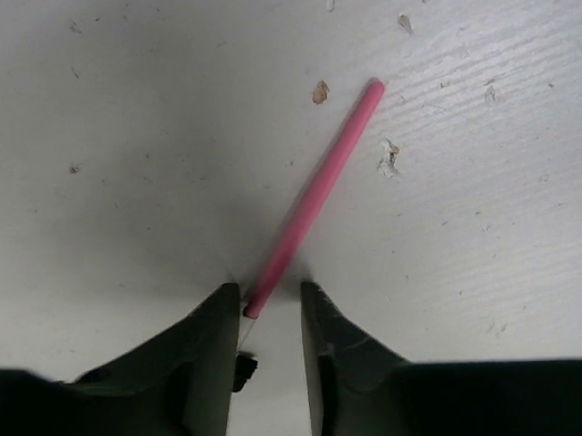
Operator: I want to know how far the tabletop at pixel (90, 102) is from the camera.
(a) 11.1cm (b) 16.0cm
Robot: (a)
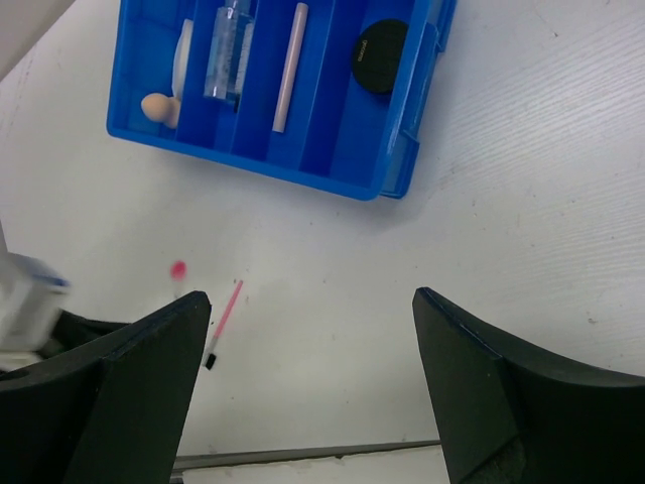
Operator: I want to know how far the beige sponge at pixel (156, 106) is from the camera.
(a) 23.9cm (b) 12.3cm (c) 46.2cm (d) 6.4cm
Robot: (c)
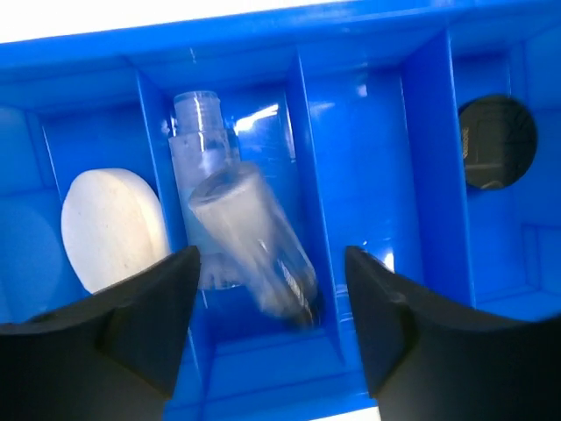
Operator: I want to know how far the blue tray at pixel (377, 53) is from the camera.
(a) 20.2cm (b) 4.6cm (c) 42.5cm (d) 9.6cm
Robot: (a)
